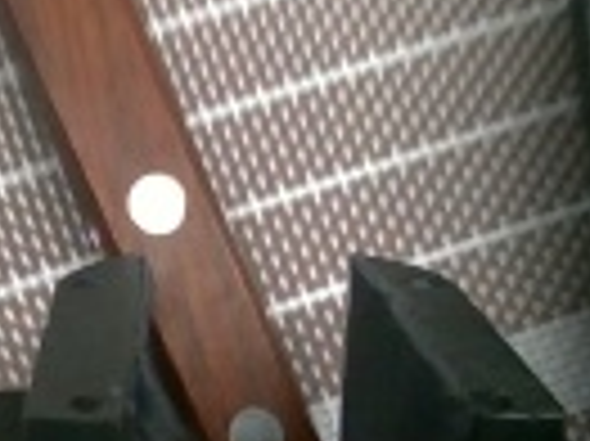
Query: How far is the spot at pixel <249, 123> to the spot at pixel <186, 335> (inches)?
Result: About 1.2 in, straight-line.
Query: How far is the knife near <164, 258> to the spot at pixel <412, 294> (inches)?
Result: About 1.2 in, straight-line.
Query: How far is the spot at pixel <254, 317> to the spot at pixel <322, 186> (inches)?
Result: About 0.9 in, straight-line.
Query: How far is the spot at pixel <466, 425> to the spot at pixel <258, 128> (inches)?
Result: About 2.3 in, straight-line.
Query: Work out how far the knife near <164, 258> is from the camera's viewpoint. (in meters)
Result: Looks like 0.106 m.
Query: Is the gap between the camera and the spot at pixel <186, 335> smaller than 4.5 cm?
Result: No
